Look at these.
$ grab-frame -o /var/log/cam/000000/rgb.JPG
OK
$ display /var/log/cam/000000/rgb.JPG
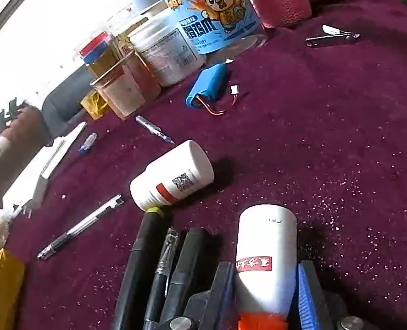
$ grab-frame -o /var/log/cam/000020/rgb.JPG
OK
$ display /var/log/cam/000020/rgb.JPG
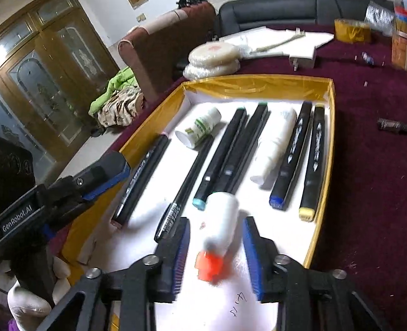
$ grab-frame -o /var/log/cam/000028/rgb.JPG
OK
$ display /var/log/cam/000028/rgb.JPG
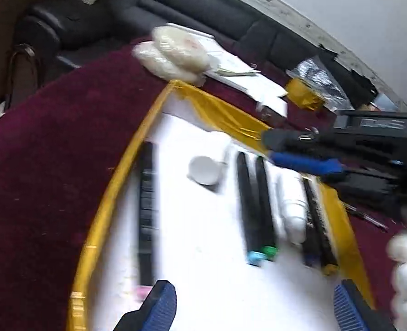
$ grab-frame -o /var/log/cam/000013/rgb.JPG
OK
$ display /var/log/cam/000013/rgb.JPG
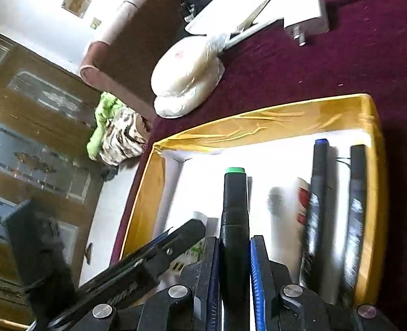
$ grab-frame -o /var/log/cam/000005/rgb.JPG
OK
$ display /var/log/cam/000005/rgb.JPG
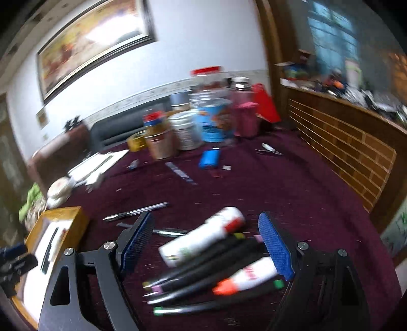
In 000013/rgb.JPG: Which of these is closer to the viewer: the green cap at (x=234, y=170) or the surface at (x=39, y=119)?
the green cap at (x=234, y=170)
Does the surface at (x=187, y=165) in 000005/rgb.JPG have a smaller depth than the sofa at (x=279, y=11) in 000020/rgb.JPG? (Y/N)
Y
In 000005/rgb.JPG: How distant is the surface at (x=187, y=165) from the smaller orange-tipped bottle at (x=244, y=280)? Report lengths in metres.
~0.298 m
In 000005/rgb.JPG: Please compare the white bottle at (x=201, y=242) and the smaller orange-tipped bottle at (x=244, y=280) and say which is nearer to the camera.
the smaller orange-tipped bottle
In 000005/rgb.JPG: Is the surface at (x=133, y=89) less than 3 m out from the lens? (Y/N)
Y
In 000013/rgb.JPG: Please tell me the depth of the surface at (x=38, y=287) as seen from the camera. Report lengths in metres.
~0.110 m
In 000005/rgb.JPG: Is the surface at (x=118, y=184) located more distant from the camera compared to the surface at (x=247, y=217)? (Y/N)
Y
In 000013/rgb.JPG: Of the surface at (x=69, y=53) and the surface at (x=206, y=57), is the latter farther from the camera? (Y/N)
N
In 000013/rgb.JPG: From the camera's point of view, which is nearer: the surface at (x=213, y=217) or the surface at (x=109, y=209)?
the surface at (x=213, y=217)
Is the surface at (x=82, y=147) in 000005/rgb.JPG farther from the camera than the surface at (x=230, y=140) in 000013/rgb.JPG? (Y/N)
Y
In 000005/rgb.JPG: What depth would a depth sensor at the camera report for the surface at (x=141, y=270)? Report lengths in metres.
~0.179 m
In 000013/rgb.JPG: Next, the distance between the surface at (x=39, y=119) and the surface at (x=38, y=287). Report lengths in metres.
~3.125 m
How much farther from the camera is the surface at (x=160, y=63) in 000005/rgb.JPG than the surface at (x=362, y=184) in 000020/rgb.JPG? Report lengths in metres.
1.167 m
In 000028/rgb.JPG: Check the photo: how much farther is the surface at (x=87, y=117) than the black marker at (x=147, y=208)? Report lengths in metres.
~0.058 m
